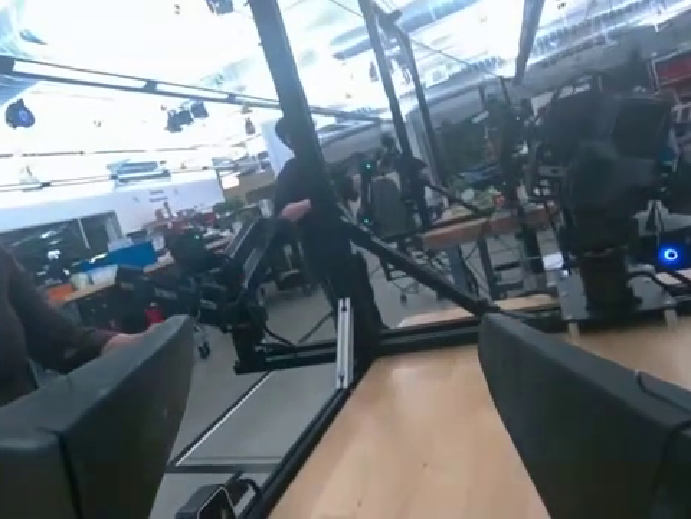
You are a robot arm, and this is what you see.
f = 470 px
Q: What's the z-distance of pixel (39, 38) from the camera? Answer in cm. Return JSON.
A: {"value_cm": 258.8}
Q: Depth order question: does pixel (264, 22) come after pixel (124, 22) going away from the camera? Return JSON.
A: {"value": false}
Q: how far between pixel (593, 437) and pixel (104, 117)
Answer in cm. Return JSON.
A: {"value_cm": 479.4}
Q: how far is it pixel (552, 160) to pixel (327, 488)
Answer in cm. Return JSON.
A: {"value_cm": 39.9}
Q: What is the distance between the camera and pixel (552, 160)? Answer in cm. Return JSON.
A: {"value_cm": 49.2}
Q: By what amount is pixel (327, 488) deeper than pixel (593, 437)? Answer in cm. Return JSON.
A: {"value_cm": 37.3}
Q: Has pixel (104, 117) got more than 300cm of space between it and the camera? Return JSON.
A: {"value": true}
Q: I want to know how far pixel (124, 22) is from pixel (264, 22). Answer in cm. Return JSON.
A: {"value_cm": 284.6}
